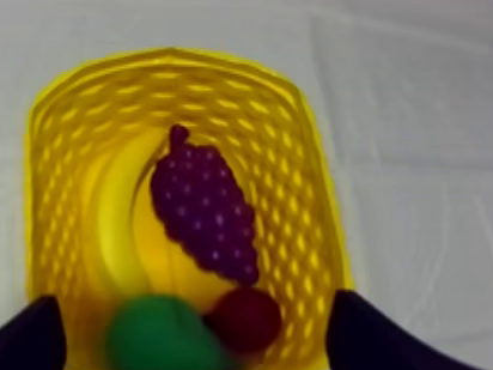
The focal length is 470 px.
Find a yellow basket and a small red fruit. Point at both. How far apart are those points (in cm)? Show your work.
Yellow basket: pixel (302, 185), depth ≈ 31.3 cm
Small red fruit: pixel (248, 319), depth ≈ 29.9 cm
Offset across the image ≈ 9.6 cm
Depth offset = 31.3 − 29.9 = 1.4 cm
Straight-line distance = √(offset across the image² + depth offset²) = √(9.6² + 1.4²) = 9.7 cm
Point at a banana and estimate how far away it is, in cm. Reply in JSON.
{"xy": [113, 220], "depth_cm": 31.9}
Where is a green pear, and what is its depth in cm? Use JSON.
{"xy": [157, 343], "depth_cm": 22.0}
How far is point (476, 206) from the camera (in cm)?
42.7
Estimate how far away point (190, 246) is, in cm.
32.7
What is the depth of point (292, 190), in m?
0.32
